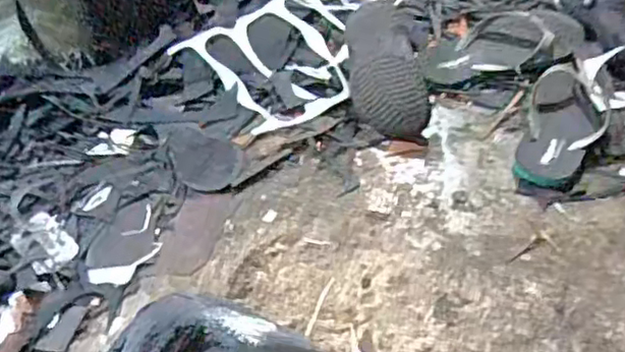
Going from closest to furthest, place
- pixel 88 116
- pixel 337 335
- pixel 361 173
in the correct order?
1. pixel 337 335
2. pixel 361 173
3. pixel 88 116

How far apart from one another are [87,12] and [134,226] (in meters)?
0.387

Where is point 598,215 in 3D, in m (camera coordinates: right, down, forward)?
(0.368, 0.051, 0.849)

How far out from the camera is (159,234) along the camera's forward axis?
2.821ft

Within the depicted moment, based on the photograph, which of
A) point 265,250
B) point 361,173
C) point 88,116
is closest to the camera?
point 265,250

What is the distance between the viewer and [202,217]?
86.4 cm

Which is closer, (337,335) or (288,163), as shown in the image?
(337,335)

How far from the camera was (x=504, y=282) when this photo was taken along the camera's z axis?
0.782 m

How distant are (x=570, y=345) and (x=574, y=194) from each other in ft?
0.772

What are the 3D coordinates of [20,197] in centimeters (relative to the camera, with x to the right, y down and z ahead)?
(-39.4, 3.0, 88.5)

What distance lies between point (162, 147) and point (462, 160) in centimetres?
43.5

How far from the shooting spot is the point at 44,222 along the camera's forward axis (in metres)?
0.865

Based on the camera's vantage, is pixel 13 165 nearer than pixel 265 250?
No

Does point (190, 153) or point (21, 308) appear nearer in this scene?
point (21, 308)

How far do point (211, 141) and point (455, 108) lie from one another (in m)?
0.366

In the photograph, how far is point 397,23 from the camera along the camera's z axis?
102.4 centimetres

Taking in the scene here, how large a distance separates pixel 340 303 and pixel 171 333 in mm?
209

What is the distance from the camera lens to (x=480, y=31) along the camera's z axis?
1088mm

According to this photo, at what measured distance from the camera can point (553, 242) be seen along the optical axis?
0.817 m

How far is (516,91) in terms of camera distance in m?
1.000

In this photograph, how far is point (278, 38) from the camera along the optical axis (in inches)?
42.88

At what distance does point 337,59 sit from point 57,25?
439 millimetres

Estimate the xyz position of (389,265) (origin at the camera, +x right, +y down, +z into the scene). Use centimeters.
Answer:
(9.5, 11.1, 81.3)
